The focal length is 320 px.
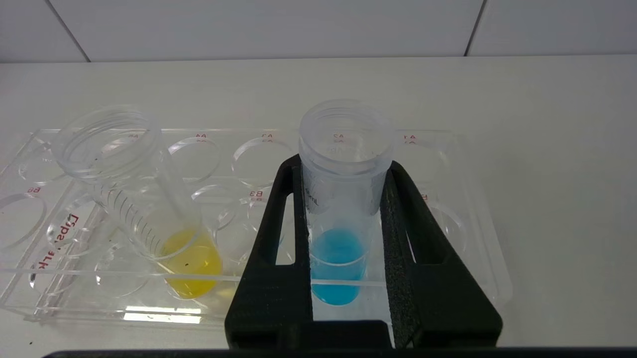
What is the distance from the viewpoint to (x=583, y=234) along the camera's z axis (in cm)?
21.3

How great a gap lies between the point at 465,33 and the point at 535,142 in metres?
0.13

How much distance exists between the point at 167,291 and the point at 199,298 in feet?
0.07

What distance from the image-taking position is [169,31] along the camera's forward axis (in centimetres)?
32.2

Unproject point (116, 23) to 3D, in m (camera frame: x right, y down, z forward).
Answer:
(-0.199, -0.153, 0.317)

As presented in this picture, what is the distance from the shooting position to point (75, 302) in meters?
0.20

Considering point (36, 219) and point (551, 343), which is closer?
point (551, 343)

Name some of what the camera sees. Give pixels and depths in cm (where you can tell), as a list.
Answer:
- yellow-liquid tube (149, 209): 13.0 cm
- clear tube rack (448, 149)

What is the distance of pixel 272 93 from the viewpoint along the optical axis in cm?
31.1

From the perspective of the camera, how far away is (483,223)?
22.0 centimetres

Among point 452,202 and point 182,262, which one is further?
point 452,202

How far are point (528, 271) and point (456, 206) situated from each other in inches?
2.31

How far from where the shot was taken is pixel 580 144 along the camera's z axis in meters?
0.26

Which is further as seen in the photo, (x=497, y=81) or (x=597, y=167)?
(x=497, y=81)

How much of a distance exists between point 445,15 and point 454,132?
0.12m

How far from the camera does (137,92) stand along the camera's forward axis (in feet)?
1.05

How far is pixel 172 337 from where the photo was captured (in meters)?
0.18

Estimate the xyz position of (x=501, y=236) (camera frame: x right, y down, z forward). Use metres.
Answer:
(0.125, 0.040, 0.214)
